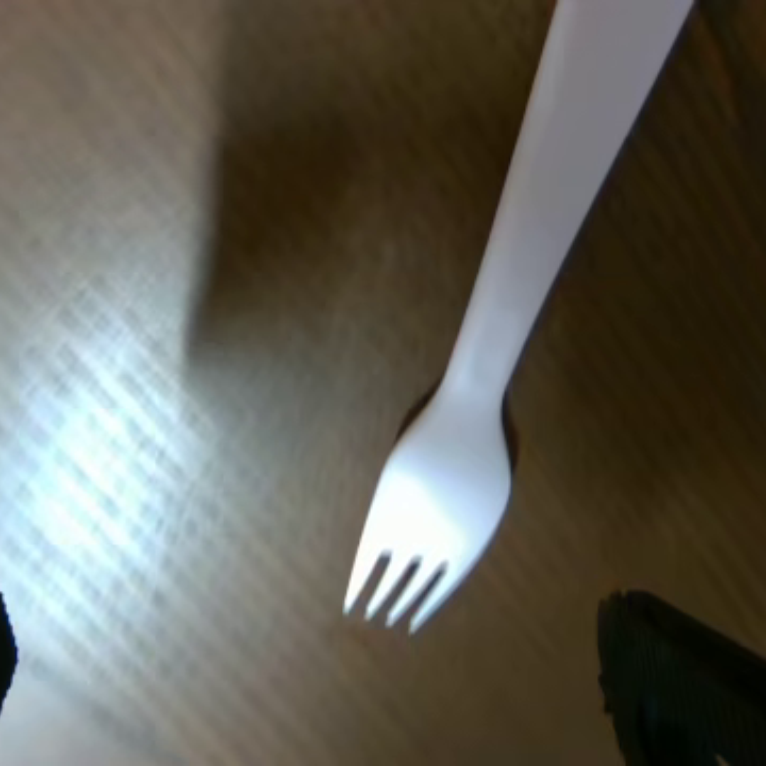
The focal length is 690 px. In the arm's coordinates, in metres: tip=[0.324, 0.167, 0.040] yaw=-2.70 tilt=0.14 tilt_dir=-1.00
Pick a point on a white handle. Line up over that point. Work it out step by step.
White handle: pixel (611, 35)
Spot straight below the gripper: (298, 467)
Offset right in the image ≈ 0.051 m
Offset up in the image ≈ 0.083 m
Image right, in the arm's axes = (cos(yaw), sin(yaw)) = (cos(-2.70), sin(-2.70)) = (-0.904, -0.427)
Image up, in the arm's axes = (-sin(yaw), cos(yaw)) = (0.427, -0.904)
Move = offset right × image right + offset up × image up = 0.051 × (-0.904, -0.427) + 0.083 × (0.427, -0.904) = (-0.011, -0.097) m
Goal = tip + move = (0.324, 0.167) + (-0.011, -0.097) = (0.313, 0.070) m
Distance to move = √((-0.011)² + (-0.097)²) = 0.098 m
Lined up already (within 0.02 m)? 0.098 ≥ 0.02, so no
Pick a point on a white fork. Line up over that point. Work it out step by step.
White fork: pixel (441, 498)
Spot straight below the gripper: (298, 467)
Offset right in the image ≈ 0.029 m
Offset up in the image ≈ -0.002 m
Image right, in the arm's axes = (cos(yaw), sin(yaw)) = (cos(-2.70), sin(-2.70)) = (-0.904, -0.427)
Image up, in the arm's axes = (-sin(yaw), cos(yaw)) = (0.427, -0.904)
Move = offset right × image right + offset up × image up = 0.029 × (-0.904, -0.427) + (-0.002) × (0.427, -0.904) = (-0.027, -0.011) m
Goal = tip + move = (0.324, 0.167) + (-0.027, -0.011) = (0.297, 0.156) m
Distance to move = √((-0.027)² + (-0.011)²) = 0.029 m
Lined up already (within 0.02 m)? 0.029 ≥ 0.02, so no
